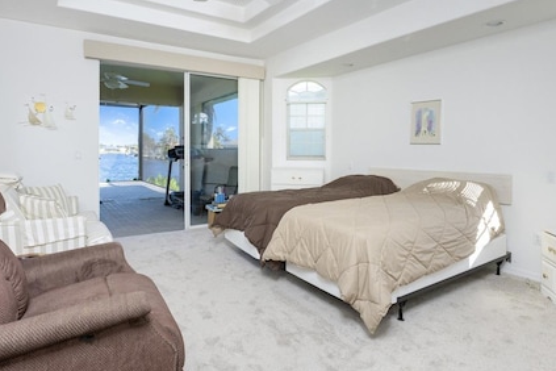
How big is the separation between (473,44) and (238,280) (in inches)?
134

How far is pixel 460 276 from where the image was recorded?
119 inches

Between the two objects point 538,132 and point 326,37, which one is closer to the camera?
point 538,132

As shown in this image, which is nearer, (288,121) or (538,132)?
(538,132)

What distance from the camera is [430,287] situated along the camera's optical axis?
107 inches

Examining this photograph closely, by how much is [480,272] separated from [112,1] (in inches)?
191

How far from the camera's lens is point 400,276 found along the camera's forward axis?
242cm

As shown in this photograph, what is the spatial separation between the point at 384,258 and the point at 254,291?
1.24 meters

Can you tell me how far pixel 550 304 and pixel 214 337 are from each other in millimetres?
2576

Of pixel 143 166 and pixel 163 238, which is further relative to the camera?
pixel 143 166

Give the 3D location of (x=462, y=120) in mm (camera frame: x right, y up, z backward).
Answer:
(2026, 726, -3730)

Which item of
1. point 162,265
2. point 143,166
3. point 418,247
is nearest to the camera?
point 418,247

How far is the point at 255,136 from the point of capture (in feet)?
19.1

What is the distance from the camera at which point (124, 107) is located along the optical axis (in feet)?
33.0

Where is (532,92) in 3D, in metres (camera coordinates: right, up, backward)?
(2.40, 0.88, -3.15)

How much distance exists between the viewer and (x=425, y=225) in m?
2.67

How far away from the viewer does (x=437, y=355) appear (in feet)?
7.06

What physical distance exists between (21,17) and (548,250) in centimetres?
577

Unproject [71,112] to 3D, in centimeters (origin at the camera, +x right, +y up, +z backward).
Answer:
(-258, 93, -438)

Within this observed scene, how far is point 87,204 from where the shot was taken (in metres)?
4.59

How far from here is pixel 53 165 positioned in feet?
14.3

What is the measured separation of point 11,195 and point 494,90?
4561 mm

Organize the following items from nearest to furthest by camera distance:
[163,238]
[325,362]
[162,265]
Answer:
[325,362], [162,265], [163,238]
